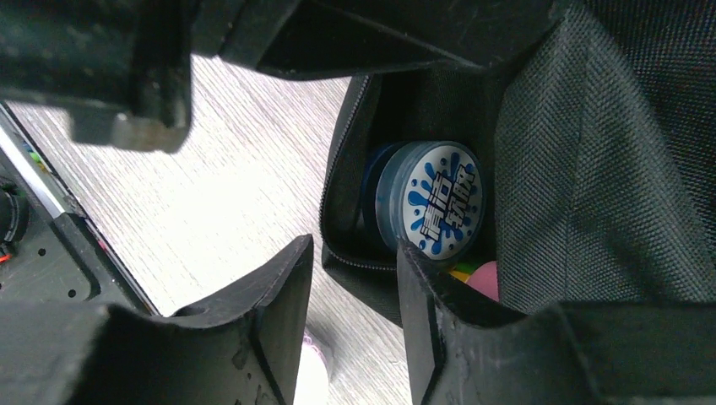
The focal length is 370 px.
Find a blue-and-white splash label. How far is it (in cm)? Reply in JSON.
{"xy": [443, 190], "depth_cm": 17.8}
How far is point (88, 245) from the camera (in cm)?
28.6
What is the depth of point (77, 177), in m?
0.29
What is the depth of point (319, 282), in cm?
28.1
